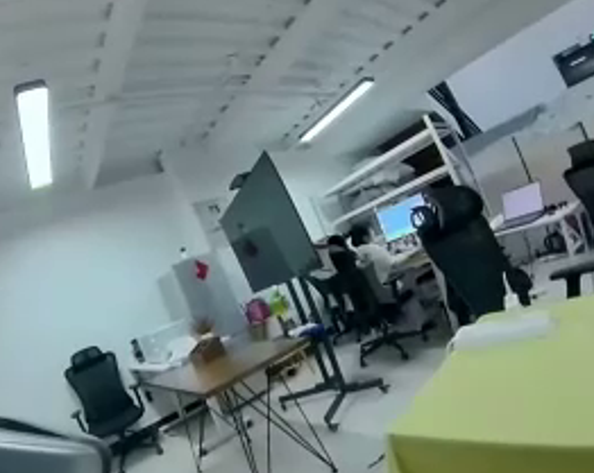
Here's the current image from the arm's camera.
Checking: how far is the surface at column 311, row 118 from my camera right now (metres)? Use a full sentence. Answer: The distance from the camera to the surface at column 311, row 118 is 4.80 m.
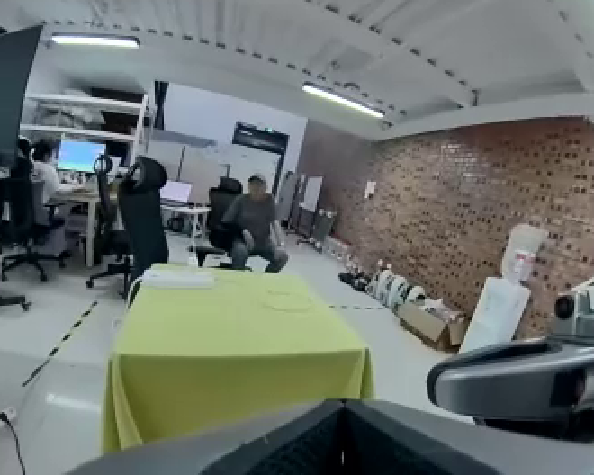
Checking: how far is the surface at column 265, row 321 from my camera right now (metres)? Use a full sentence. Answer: The distance from the camera to the surface at column 265, row 321 is 0.73 m.
